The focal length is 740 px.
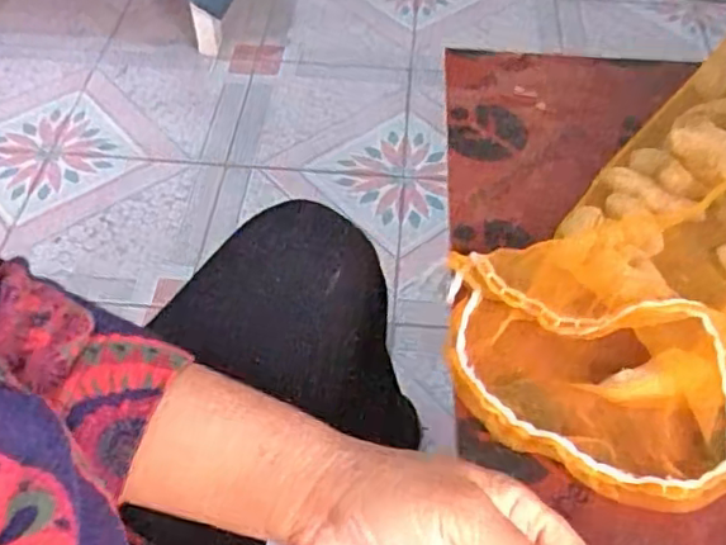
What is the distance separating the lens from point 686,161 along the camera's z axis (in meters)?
0.52

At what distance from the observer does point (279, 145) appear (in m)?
1.32

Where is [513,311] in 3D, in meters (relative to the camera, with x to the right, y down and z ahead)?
(0.099, 0.025, 0.473)

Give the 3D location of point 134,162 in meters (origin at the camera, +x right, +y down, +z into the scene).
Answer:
(-0.385, -0.186, 1.269)

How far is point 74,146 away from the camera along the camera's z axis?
1.29 meters

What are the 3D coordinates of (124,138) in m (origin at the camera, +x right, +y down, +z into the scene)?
(-0.414, -0.234, 1.309)

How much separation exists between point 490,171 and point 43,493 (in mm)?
434

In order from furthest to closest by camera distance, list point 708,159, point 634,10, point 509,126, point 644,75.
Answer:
point 634,10
point 644,75
point 509,126
point 708,159

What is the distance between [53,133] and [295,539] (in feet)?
3.84

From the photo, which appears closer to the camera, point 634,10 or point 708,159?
point 708,159

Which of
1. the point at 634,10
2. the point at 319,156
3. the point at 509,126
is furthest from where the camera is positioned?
the point at 634,10

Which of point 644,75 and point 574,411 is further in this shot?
point 644,75

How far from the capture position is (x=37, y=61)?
1.46m

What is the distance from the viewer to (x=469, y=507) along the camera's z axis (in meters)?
0.28

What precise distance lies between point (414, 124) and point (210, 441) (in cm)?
108.8

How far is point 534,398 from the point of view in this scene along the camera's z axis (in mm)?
447

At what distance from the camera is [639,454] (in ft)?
1.39

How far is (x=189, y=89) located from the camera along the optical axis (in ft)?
4.70

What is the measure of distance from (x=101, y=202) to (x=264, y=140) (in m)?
0.30

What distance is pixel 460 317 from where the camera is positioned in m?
0.47

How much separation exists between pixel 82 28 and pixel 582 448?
59.99 inches

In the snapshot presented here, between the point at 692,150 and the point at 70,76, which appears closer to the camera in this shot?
the point at 692,150

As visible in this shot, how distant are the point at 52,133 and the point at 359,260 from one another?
965 millimetres
